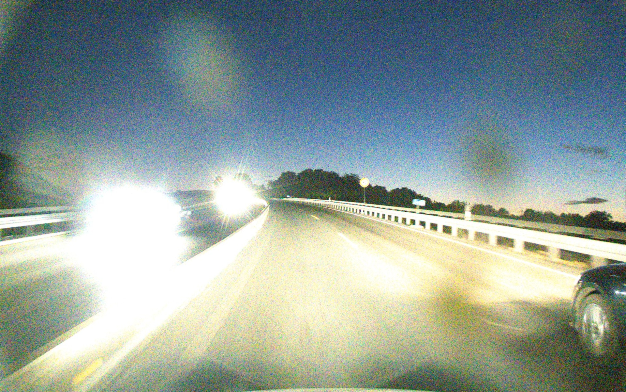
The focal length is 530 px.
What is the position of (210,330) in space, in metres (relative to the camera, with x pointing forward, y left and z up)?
(6.01, 1.22, -1.50)

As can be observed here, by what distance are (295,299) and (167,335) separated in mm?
2403

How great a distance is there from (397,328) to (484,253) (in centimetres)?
883

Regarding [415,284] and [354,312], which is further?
[415,284]

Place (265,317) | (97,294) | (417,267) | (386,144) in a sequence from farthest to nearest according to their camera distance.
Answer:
(386,144)
(417,267)
(97,294)
(265,317)

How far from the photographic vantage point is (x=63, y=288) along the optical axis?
8439mm

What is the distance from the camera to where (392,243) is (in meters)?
16.8

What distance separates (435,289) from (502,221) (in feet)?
28.7

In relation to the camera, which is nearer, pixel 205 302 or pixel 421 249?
pixel 205 302

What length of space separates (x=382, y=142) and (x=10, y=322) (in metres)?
40.2

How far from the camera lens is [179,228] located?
893 inches

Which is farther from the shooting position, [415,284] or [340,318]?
[415,284]

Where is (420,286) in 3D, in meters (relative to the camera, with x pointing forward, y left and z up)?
(8.96, -1.74, -1.51)

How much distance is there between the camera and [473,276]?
33.4 feet

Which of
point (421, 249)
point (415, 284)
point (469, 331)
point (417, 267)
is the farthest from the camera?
point (421, 249)

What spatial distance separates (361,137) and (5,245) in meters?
33.2

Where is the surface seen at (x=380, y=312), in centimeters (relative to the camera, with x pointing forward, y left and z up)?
(688, -81, -148)

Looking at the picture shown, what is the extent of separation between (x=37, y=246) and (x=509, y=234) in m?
13.4

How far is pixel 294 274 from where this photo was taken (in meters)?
10.1

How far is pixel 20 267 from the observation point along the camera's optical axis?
421 inches

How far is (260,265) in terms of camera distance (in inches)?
446

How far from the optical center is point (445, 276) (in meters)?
10.00

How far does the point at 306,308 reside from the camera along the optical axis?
707 cm
